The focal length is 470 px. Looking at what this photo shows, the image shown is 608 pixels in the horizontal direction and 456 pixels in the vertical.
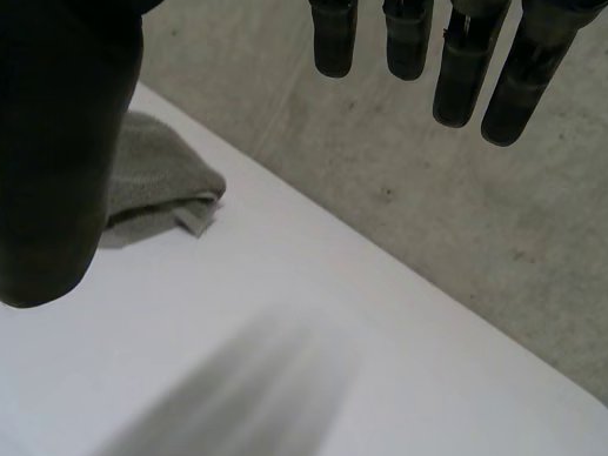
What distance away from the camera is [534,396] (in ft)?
1.747

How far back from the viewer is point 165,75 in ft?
2.521

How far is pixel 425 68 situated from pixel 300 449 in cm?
51.3

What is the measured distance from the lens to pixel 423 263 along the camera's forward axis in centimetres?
68.2

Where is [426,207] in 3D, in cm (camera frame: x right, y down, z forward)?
(17.6, -2.9, 66.3)

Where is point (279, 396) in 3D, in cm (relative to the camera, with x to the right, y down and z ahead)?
(-1.7, 11.9, 32.4)

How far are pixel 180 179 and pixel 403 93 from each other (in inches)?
13.92

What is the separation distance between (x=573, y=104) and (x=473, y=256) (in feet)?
0.766

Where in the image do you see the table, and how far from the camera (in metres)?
(298,351), 0.379 metres

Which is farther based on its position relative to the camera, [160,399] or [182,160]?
[182,160]

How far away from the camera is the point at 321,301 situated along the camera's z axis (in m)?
0.470

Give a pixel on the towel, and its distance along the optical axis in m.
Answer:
[148,180], 0.408 m

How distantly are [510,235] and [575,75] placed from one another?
21.5cm

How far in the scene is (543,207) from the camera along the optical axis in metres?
0.607

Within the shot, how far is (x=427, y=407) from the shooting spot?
1.324ft

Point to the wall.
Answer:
(509, 220)

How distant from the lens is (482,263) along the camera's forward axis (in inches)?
25.66

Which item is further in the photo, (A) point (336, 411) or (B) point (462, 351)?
(B) point (462, 351)

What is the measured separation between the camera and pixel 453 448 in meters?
0.371

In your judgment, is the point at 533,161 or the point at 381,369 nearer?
the point at 381,369
